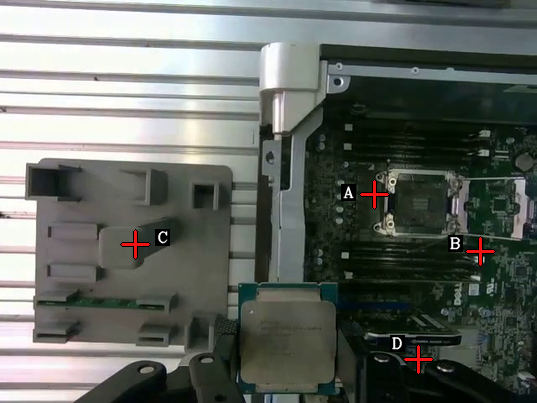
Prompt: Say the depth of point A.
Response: 368 mm

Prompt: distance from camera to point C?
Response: 239 mm

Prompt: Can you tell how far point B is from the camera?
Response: 373 mm

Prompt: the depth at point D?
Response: 376 mm

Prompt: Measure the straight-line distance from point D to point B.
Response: 141 mm

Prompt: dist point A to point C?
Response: 253 mm

